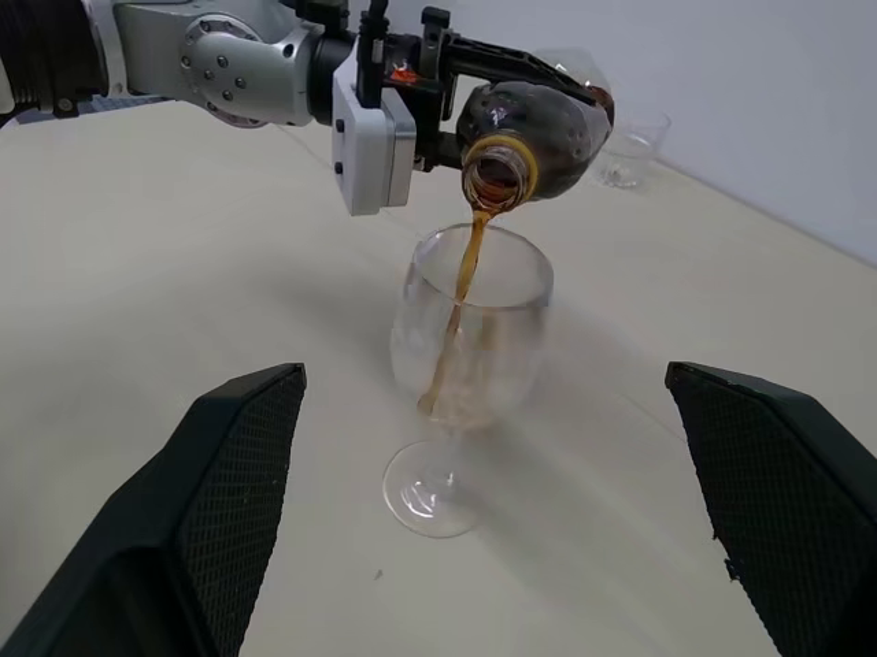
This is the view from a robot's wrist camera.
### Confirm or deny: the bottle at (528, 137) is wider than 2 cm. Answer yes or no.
Yes

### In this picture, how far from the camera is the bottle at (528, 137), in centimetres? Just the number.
21.5

